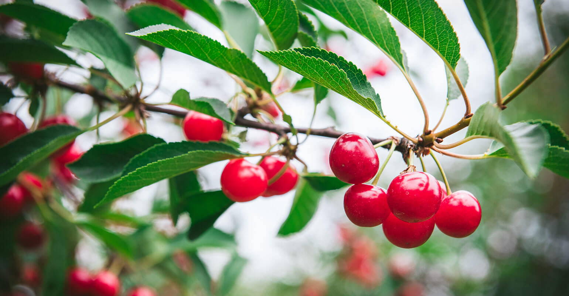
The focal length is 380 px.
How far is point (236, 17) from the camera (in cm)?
21.8
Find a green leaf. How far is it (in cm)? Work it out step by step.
Position in the image: (168, 164)
Opposite edges: (97, 205), (229, 146)
Size in the image = sqrt((229 - 97)^2 + (205 - 146)^2) = 145 px
Physical size: about 5.7 cm
Distance from the camera = focal length * physical size / size in the image = 380 * 5.7 / 145 = 14.9 cm
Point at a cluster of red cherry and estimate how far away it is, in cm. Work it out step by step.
Position in the image: (399, 198)
Opposite edges: (329, 160), (470, 233)
Size in the image = sqrt((470 - 329)^2 + (233 - 160)^2) = 159 px
Physical size: about 6.0 cm
Distance from the camera = focal length * physical size / size in the image = 380 * 6.0 / 159 = 14.3 cm
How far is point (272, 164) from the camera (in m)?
0.19
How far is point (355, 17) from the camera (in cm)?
14.5
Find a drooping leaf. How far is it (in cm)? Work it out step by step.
Position in the image: (206, 52)
Opposite edges: (130, 32), (269, 83)
Size in the image = sqrt((269 - 130)^2 + (83 - 32)^2) = 148 px
Physical size: about 5.5 cm
Distance from the camera = focal length * physical size / size in the image = 380 * 5.5 / 148 = 14.1 cm
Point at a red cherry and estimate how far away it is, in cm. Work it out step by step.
Position in the image: (414, 196)
Opposite edges: (387, 201), (442, 192)
Size in the image = sqrt((442 - 387)^2 + (201 - 192)^2) = 56 px
Physical size: about 2.0 cm
Distance from the camera = focal length * physical size / size in the image = 380 * 2.0 / 56 = 13.6 cm
